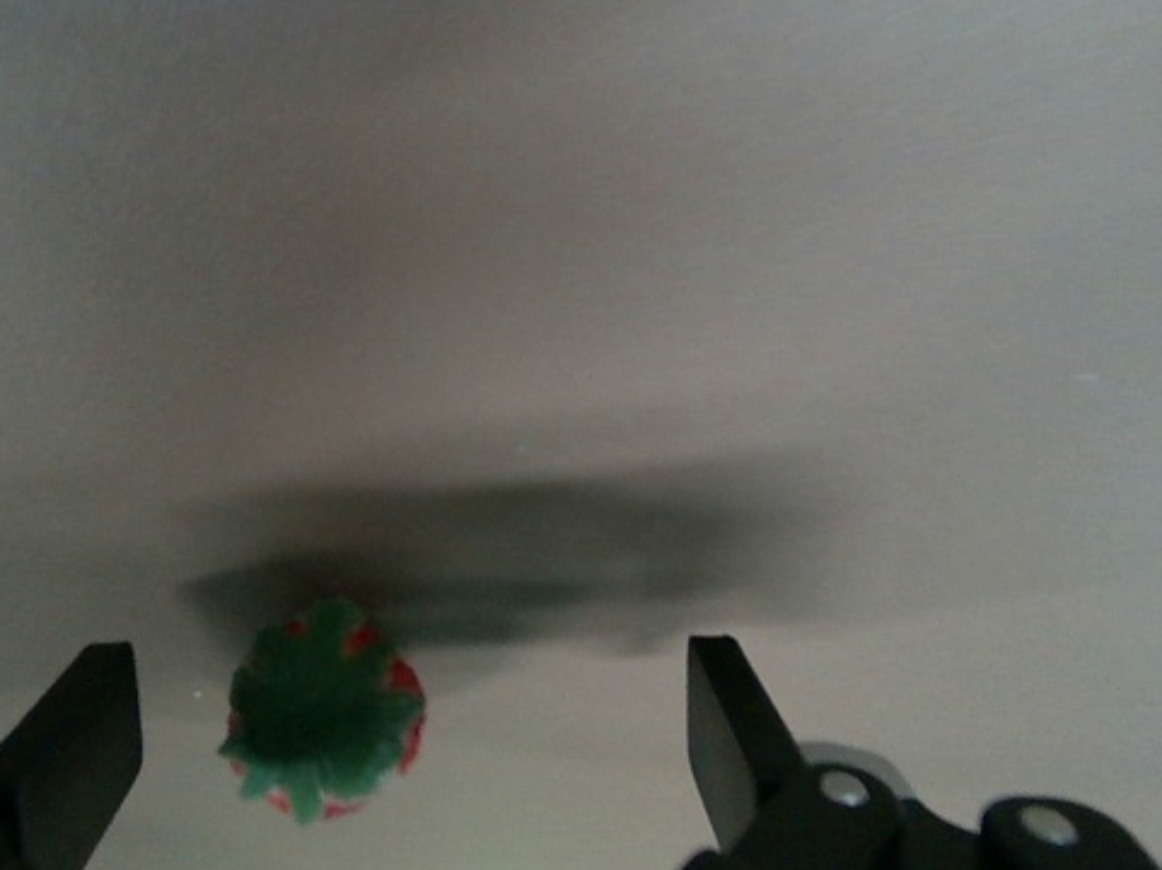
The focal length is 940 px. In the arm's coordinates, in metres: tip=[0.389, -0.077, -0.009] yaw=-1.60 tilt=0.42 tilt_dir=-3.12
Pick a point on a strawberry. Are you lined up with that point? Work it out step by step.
Strawberry: pixel (322, 714)
Going straight down, the gripper lands at: (415, 663)
Error right in the picture ~ -0.014 m
Error up in the picture ~ 0.008 m (measured parallel to the ground, though from here the point appears below the landing spot)
Picture right, in the arm's axes = (cos(yaw), sin(yaw)) = (cos(-1.60), sin(-1.60)) = (-0.029, -1.000)
Picture up, in the arm's axes = (-sin(yaw), cos(yaw)) = (1.000, -0.029)
Move = error right * picture right + error up * picture up = -0.014 * (-0.029, -1.000) + 0.008 * (1.000, -0.029) = (0.008, 0.014) m
Goal = tip + move = (0.389, -0.077) + (0.008, 0.014) = (0.397, -0.063) m
Length of the move = sqrt(0.008**2 + 0.014**2) = 0.016 m
Lined up (within 0.02 m)? 0.016 < 0.02, so yes
